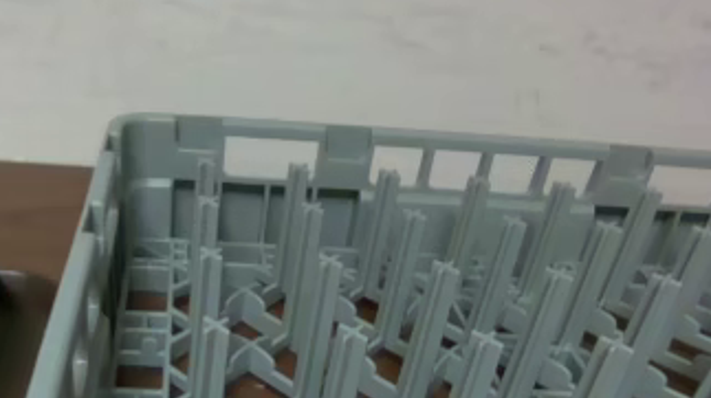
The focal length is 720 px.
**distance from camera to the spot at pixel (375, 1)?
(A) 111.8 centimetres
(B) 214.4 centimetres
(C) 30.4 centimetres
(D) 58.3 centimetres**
(D) 58.3 centimetres

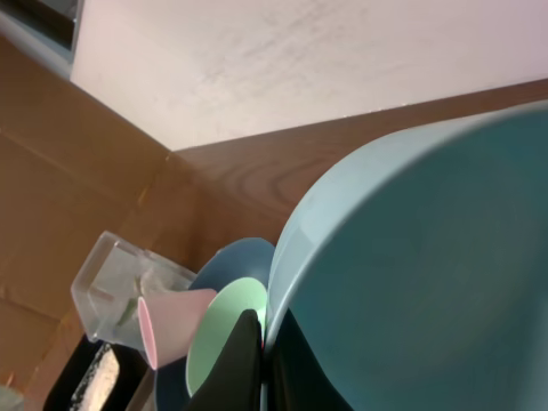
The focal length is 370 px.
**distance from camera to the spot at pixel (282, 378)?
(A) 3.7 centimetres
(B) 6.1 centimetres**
(B) 6.1 centimetres

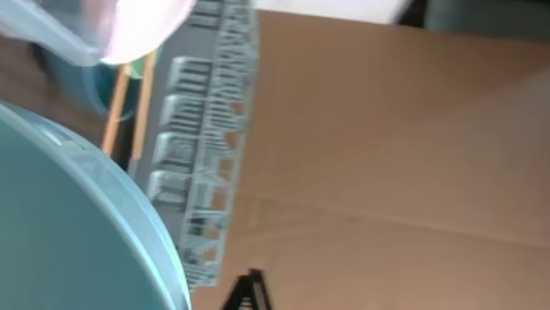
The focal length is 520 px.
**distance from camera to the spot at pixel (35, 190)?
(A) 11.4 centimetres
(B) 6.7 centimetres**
(A) 11.4 centimetres

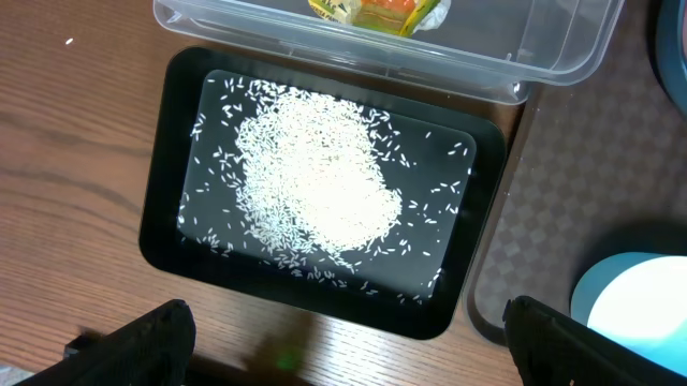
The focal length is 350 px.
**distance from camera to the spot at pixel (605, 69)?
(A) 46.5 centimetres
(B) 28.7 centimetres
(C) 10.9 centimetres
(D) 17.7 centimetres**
(B) 28.7 centimetres

